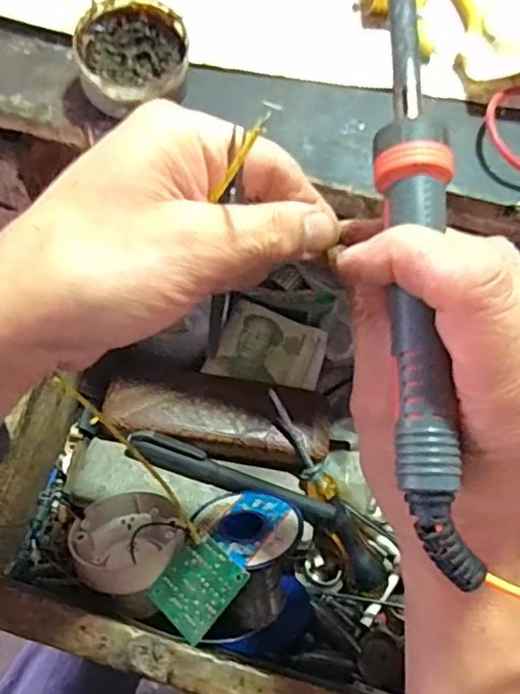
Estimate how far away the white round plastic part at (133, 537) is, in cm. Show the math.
Edge pixels: (67, 539), (184, 539)
Real size ~ 6.6 cm
Apparent size = 184 - 67 = 117 px
Focal length ~ 630 px
Depth = focal length * real size / apparent size = 630 * 6.6 / 117 = 35.5 cm
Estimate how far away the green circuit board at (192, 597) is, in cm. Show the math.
Edge pixels: (225, 550), (168, 621)
Real size ~ 4.6 cm
Apparent size = sqrt((225 - 168)**2 + (621 - 550)**2) = 91 px
Depth = focal length * real size / apparent size = 630 * 4.6 / 91 = 31.8 cm
